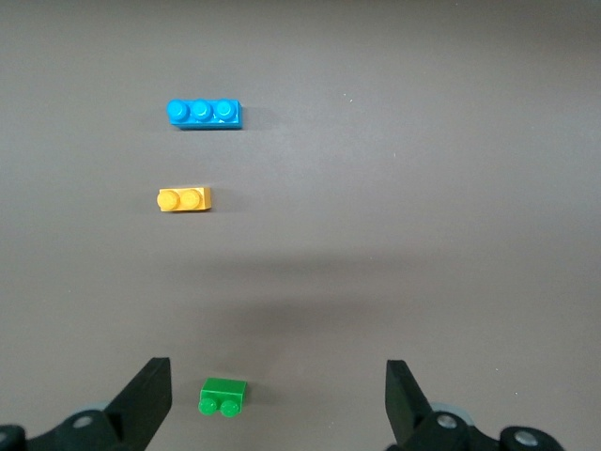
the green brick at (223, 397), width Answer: Looks like 64 mm.
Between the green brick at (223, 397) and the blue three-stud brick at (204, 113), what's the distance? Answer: About 406 mm apart.
